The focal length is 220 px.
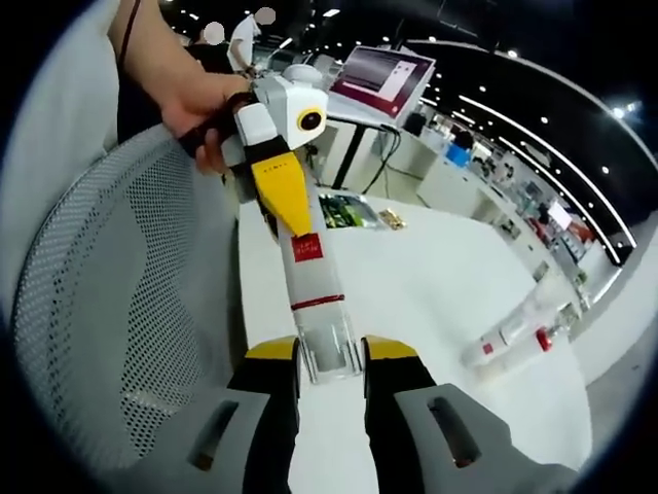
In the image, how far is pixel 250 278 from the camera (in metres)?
0.255

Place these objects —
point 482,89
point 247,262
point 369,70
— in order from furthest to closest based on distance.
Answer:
point 482,89 → point 369,70 → point 247,262

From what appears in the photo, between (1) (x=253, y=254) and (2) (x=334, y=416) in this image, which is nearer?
(2) (x=334, y=416)

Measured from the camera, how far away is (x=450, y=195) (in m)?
2.509

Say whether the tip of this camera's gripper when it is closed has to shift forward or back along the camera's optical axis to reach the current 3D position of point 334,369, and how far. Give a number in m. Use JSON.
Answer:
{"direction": "back", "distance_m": 0.032}

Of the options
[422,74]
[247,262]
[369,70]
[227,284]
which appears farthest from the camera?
[369,70]

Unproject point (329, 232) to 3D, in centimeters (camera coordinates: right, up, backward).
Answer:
(-0.2, 2.0, -37.6)

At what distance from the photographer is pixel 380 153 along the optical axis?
3698 millimetres

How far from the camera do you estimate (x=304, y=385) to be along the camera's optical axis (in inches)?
7.24

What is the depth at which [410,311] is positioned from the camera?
30.9 cm

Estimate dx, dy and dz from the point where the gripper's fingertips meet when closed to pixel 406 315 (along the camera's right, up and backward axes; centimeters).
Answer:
(10.2, -5.3, -17.3)

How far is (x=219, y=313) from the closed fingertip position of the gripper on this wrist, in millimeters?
154

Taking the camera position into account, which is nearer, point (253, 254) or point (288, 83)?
point (288, 83)

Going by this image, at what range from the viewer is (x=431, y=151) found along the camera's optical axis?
315.4 cm

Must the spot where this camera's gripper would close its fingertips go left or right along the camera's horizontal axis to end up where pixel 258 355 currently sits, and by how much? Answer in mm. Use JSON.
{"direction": "left", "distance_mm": 43}

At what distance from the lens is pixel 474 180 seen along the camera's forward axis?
2.391 m

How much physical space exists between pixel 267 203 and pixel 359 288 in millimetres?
227

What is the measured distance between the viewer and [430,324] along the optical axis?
30.3cm

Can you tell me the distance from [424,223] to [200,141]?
54.9 centimetres

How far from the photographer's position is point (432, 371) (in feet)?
0.785

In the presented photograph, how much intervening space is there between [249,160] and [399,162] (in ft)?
12.351

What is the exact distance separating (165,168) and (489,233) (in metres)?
1.136

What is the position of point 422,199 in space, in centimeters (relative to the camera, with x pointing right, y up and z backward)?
(132.1, 64.2, -292.0)

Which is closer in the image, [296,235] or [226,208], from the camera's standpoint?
[296,235]

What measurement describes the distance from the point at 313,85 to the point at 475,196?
2.843 metres

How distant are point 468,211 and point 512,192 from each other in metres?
3.181

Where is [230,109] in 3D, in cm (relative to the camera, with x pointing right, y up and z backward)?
(-8.5, 11.4, -14.5)
